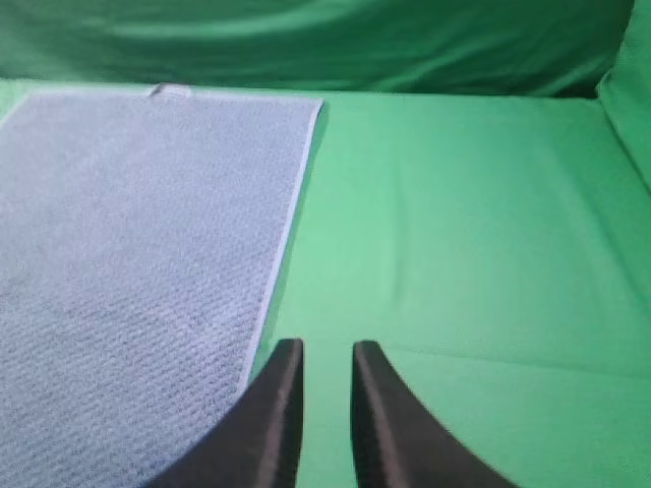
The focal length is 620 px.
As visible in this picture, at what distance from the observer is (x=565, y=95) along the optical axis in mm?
727

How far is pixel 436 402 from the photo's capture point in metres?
0.442

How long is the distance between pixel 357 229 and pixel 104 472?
0.937ft

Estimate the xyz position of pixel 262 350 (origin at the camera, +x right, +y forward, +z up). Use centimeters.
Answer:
(-3.9, 47.0, -6.7)

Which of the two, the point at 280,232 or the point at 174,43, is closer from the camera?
the point at 280,232

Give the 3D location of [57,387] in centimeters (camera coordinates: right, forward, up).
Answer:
(-18.4, 44.5, -9.0)

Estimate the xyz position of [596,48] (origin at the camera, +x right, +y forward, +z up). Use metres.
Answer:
(0.304, 0.672, 0.230)

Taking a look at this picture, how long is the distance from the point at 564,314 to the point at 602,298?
3.8 cm

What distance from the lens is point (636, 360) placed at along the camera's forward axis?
458 mm

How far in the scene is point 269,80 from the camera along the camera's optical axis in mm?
776

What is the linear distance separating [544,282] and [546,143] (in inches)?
7.27

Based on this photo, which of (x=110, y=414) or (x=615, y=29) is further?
(x=615, y=29)

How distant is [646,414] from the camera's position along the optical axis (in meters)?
0.428

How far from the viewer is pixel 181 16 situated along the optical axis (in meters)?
0.731

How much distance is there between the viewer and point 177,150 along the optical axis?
637 millimetres

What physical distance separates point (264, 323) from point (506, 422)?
0.190 m

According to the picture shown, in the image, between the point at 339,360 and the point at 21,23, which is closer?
the point at 339,360

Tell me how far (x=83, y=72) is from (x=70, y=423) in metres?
0.547

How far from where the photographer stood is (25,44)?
794 millimetres

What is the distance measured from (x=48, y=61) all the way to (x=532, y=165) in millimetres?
616

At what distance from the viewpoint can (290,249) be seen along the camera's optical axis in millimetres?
543
